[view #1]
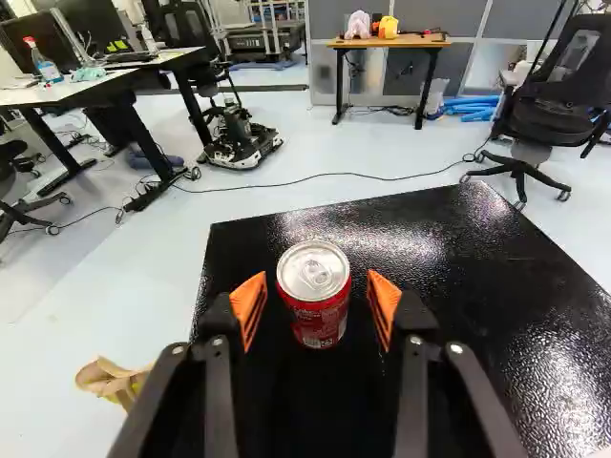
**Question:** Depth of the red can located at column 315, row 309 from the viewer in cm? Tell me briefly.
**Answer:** Maybe 16.6 cm.

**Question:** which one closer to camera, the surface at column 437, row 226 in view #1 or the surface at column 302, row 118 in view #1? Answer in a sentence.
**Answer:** I'd say the surface at column 437, row 226 in view #1.

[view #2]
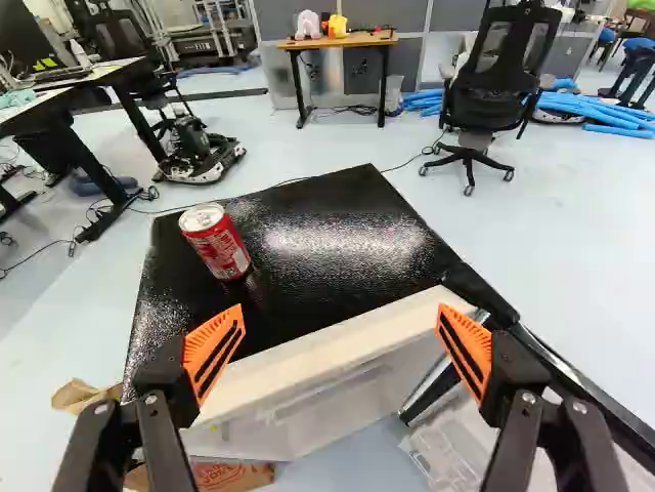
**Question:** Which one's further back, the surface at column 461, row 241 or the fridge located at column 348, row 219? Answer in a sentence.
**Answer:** The surface at column 461, row 241 is further away.

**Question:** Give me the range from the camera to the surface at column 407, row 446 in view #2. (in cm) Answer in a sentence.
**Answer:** The depth is 84.3 cm.

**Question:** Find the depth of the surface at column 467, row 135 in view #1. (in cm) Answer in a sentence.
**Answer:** I'd say 220.0 cm.

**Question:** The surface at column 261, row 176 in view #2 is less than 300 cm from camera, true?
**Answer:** yes

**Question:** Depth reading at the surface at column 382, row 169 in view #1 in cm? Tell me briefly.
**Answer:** 189.5 cm.

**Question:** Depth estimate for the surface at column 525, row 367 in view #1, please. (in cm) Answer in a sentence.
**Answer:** It's 20.8 cm away.

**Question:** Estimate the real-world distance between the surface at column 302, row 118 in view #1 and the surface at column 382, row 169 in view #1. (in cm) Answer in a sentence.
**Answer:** That's roughly 135.5 cm.

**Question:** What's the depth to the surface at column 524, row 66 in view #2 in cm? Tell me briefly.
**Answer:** Looks like 131.4 cm.

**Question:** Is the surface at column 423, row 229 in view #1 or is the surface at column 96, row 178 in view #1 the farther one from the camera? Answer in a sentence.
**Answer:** The surface at column 96, row 178 in view #1 is further away.

